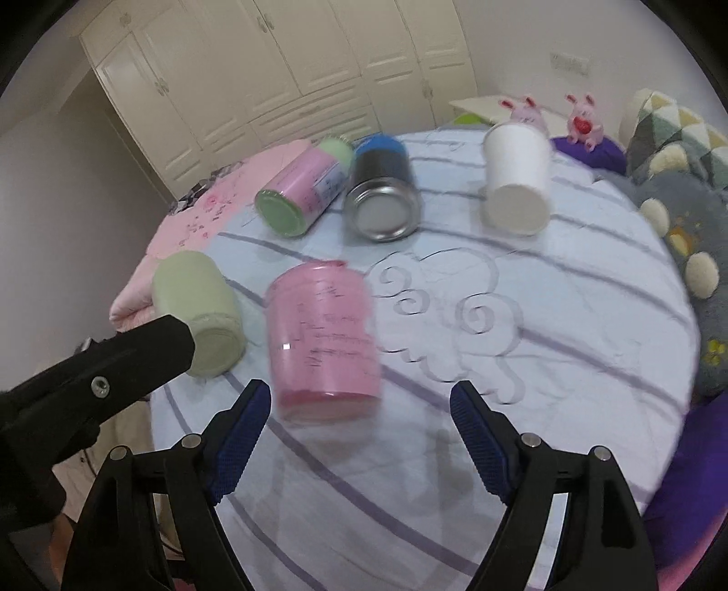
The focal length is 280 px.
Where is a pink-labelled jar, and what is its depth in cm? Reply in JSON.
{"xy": [324, 360], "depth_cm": 12.2}
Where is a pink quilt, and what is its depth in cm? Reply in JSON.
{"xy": [190, 228], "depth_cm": 92.1}
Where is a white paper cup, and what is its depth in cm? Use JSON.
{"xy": [517, 150], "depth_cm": 16.7}
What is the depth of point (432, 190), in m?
0.263
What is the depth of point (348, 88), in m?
1.378
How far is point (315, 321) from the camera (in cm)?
12.7
